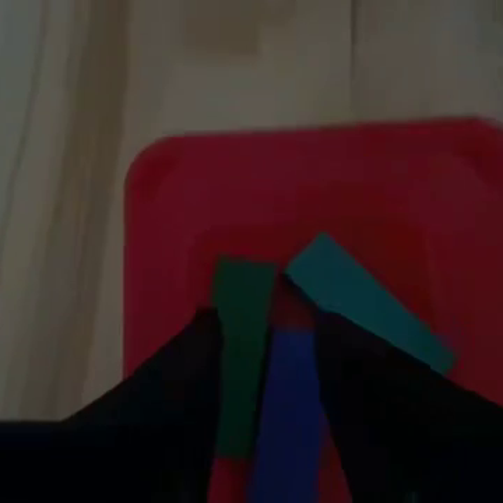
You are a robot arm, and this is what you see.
### A horizontal scan of the image sees the green bar located at (243, 316) before the teal bar located at (361, 308). At which edge, right or left, does the scan finish?
right

### If I crop a thin strip at a time from the right side, which of the teal bar located at (361, 308) or the green bar located at (243, 316) stays in the picture longer?
the green bar

### If the photo were rotated 90 degrees clockwise, which would be further left: the blue bar located at (288, 404) or the green bar located at (243, 316)?
the blue bar

### Would the green bar located at (243, 316) have a bigger row number than the blue bar located at (288, 404) in an image array where row 0 is the top?
no

